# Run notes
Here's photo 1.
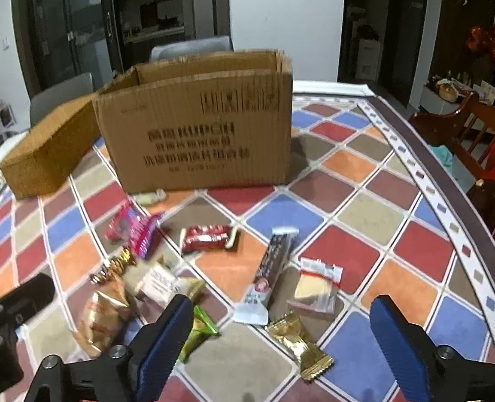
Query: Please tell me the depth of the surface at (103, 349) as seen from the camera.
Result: 174 mm
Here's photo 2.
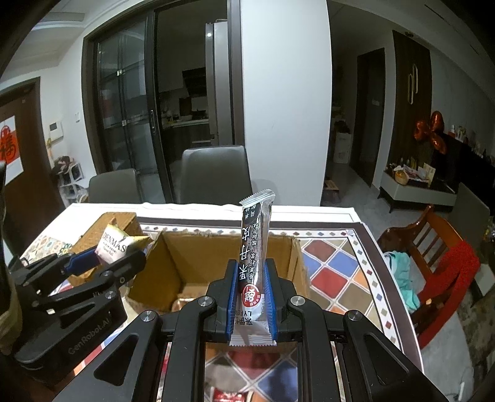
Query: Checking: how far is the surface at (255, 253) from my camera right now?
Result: 115 mm
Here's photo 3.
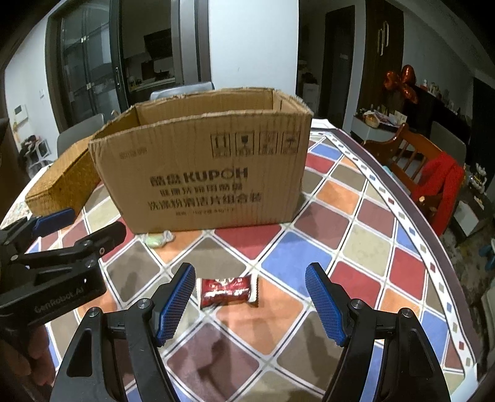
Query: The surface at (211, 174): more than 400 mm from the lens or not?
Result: no
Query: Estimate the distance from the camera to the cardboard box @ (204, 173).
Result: 182 mm
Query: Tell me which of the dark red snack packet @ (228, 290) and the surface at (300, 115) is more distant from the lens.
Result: the dark red snack packet @ (228, 290)
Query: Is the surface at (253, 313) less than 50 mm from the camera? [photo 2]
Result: no
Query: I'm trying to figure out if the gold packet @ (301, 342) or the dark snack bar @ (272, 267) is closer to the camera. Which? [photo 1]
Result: the gold packet
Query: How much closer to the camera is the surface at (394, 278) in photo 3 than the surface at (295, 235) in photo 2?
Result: 338 mm
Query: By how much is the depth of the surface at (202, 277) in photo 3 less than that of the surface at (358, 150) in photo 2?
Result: 2619 mm
